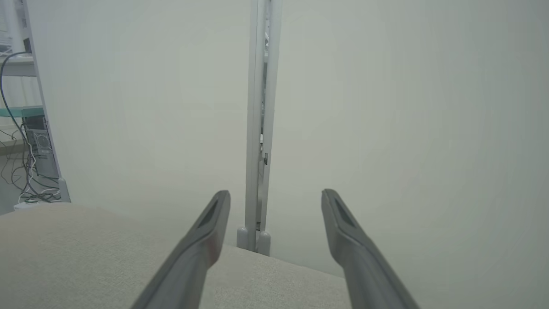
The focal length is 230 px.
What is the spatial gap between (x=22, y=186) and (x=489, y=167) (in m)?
2.20

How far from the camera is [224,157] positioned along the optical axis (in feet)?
2.23

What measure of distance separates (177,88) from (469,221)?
81.7 cm

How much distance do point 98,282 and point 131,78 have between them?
618 millimetres

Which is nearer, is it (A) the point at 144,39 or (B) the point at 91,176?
(A) the point at 144,39

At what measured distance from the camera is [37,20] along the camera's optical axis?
794mm

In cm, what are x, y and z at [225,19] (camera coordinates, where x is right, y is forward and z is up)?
(-12.6, 57.2, 34.4)

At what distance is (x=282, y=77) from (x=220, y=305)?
0.49 m

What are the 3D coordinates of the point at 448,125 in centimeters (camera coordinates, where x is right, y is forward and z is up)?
(36.1, 46.4, 6.0)

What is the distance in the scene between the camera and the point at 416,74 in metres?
0.47

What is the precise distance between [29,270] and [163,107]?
50.1 cm

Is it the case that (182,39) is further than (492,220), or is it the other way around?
(182,39)

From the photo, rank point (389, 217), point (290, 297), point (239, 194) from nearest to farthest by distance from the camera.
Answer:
point (290, 297), point (389, 217), point (239, 194)

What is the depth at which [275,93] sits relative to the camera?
58.7cm

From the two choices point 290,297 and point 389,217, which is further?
point 389,217

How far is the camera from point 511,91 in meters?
0.41

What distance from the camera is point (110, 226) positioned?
18.84 inches

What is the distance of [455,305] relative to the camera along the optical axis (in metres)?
0.54

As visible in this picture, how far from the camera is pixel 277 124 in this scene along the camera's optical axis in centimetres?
60.5

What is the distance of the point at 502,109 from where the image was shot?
42.4 cm

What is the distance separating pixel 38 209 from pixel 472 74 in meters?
1.03

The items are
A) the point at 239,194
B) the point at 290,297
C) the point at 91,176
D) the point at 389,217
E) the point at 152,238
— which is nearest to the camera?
the point at 290,297

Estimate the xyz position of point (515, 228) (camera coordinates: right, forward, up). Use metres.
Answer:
(0.511, 0.457, -0.156)
